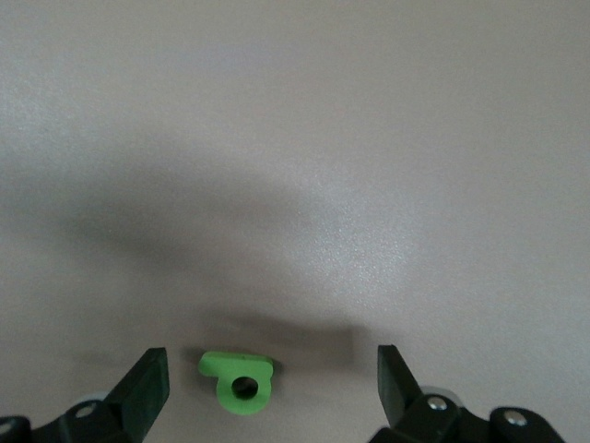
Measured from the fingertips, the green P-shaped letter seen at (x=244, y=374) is 1.6 centimetres away.
